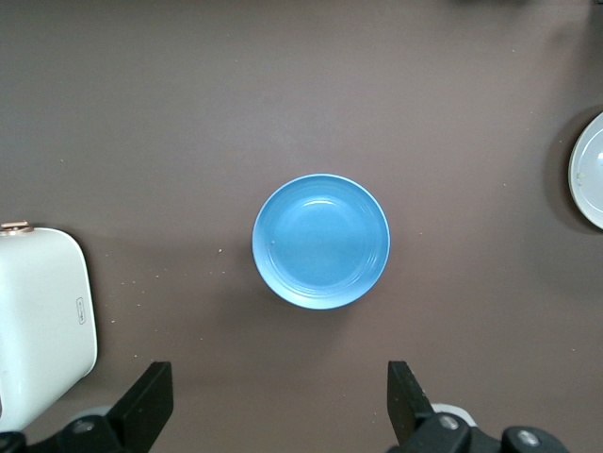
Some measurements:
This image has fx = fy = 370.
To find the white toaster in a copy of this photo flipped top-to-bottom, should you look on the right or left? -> left
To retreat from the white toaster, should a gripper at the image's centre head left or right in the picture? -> right
